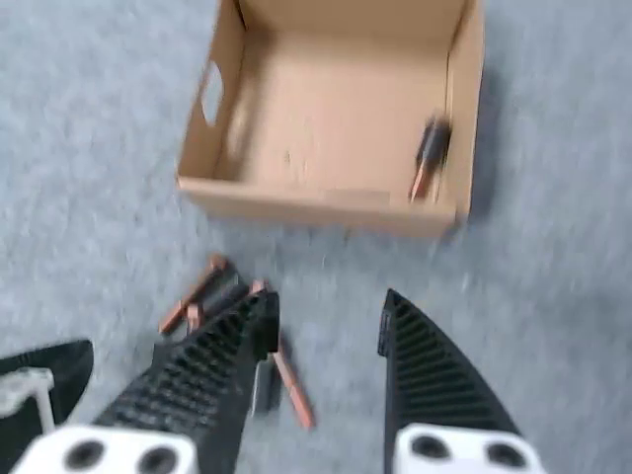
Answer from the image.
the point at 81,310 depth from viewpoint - 34.3 cm
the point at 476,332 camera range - 31.1 cm
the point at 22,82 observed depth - 39.7 cm
